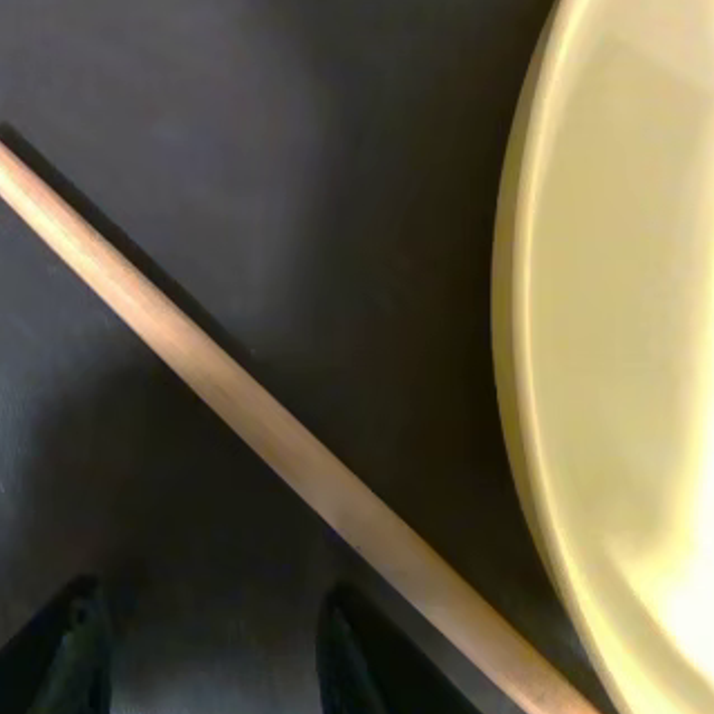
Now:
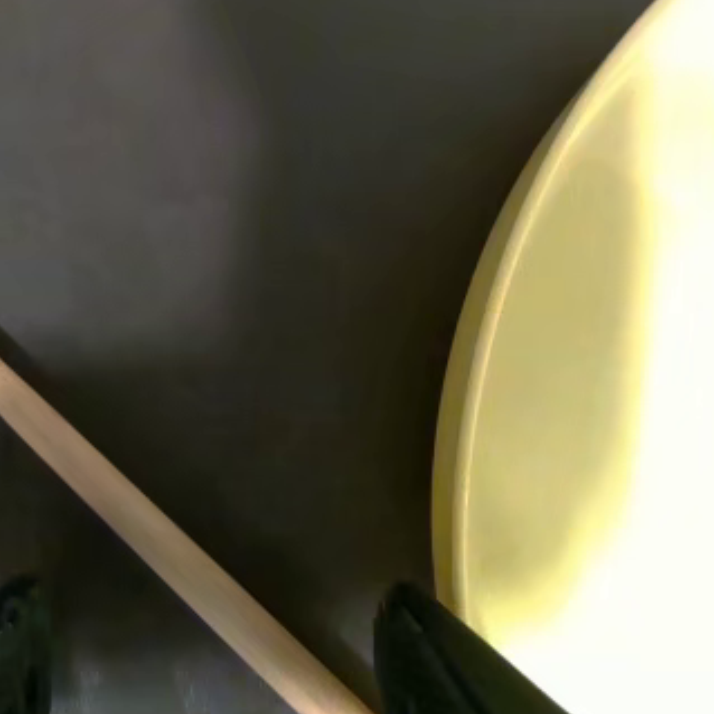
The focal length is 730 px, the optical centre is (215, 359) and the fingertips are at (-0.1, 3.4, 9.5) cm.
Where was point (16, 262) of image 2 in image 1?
[43, 71]
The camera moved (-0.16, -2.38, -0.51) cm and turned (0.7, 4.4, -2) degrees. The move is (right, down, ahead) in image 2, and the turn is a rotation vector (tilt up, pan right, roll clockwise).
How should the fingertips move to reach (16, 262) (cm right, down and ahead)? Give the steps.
Match in image 1: (43, 71)
Lens distortion: small
With the camera's turn undone = (43, 71) rotated by (-0.7, -4.4, 2) degrees = (-6, 68)
Shift in y = 68 - 262 = -194 px
Pixels from centre = 68 - 359 = -291 px
Depth = (focal length × move down - pixels from centre × move ahead) / shift = (730 × (-2.38) - (-291) × (-0.51)) / (-194) = (-1737.4 - 148.41) / (-194) = -1885.81 / (-194) = 9.7 cm
Right of the camera = (x - centre x) × depth / focal length = (16 - 215) × 9.7 / 730 = -2.6 cm
Down from the camera = (y - centre y) × depth / focal length = (262 - 359) × 9.7 / 730 = -1.3 cm
Offset = (right, down, depth) - fingertips = (-2.6, -1.3, 9.7) - (-0.1, 3.4, 9.5) = (-2.5, -4.7, 0.2) cm
Between the fingers? no
